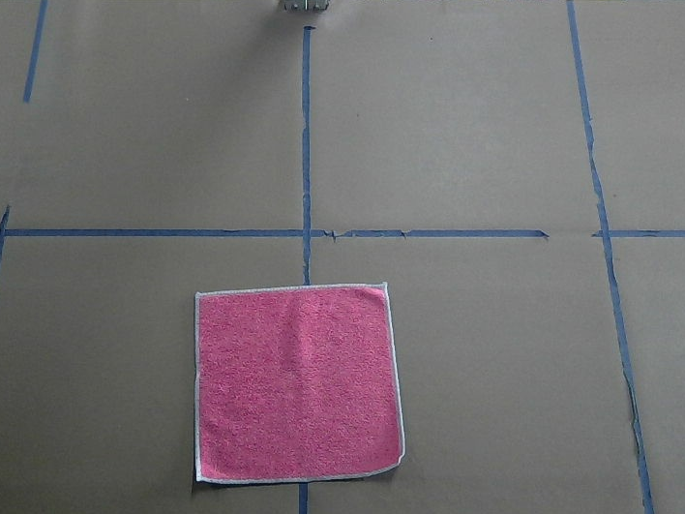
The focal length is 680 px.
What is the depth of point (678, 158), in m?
0.941
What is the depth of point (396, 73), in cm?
98.7
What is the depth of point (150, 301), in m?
0.862
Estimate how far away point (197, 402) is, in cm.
81.4
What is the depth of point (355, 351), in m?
0.836
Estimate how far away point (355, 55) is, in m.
1.000
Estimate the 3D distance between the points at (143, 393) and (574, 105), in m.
0.719
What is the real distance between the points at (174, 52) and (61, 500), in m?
0.647
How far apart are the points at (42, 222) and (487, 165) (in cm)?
60.7
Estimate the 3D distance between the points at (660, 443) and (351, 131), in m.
0.567
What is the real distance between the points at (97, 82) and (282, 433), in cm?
57.9
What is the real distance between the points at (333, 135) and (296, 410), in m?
0.394
